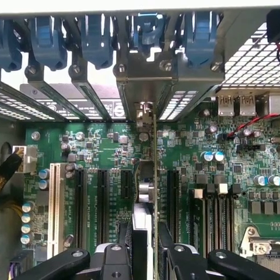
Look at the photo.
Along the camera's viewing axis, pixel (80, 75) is 4.0 inches out.
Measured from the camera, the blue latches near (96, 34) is 3.4 inches away.
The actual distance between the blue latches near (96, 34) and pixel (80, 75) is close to 0.9 inches.
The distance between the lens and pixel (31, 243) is 7.8 inches.
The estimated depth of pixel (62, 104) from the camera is 5.9 inches.
